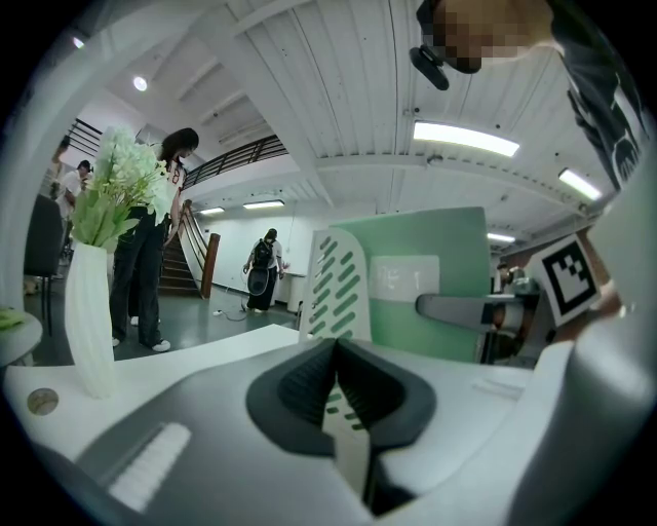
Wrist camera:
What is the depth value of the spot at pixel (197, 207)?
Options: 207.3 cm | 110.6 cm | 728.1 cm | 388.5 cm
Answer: 388.5 cm
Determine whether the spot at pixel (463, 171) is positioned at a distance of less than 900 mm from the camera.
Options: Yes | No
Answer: No
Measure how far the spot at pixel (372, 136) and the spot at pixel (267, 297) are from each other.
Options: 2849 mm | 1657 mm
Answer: 2849 mm
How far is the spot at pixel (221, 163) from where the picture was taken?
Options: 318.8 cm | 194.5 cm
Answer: 318.8 cm
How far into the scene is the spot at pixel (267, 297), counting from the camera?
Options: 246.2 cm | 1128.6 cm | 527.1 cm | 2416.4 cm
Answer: 246.2 cm
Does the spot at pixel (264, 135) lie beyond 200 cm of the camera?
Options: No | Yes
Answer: Yes
